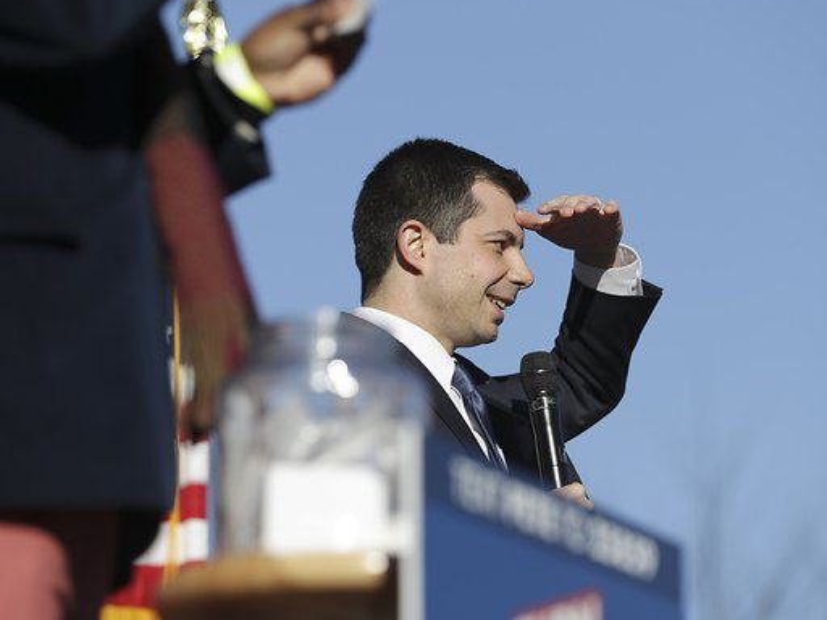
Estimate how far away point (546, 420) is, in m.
9.06
